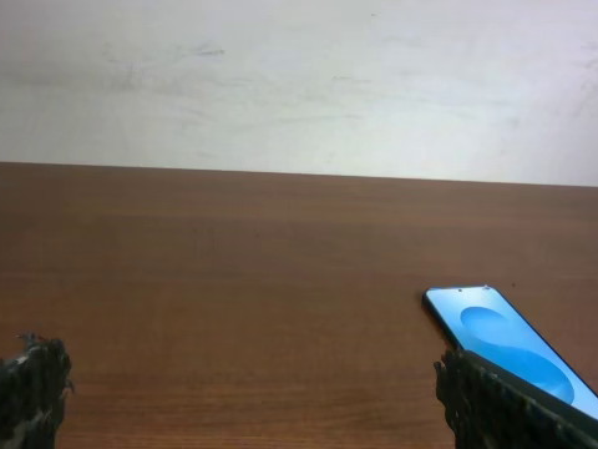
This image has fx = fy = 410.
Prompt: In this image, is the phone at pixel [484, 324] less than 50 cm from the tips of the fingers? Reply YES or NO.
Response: YES

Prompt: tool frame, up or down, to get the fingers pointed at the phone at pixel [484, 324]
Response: down

